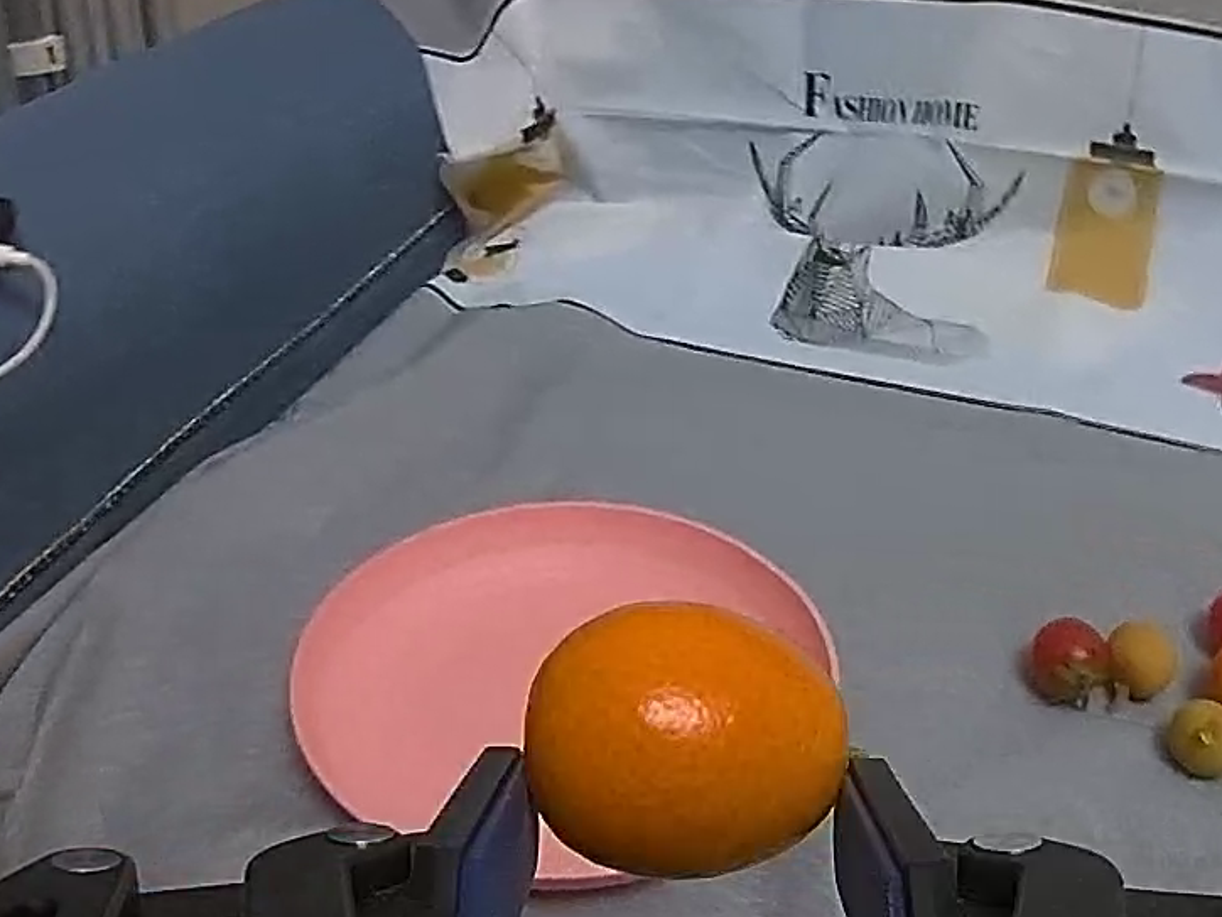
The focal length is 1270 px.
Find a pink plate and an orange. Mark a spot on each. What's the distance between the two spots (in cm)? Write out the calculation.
Pink plate: pixel (414, 664), depth ≈ 46.8 cm
Orange: pixel (686, 747), depth ≈ 13.0 cm
Difference in the image plane ≈ 11.1 cm
Depth difference = 46.8 − 13.0 = 33.8 cm
Total distance = √(difference in the image plane² + depth difference²) = √(11.1² + 33.8²) = 35.6 cm
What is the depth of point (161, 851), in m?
0.391
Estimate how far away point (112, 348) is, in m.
0.498
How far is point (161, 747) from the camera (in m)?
0.428
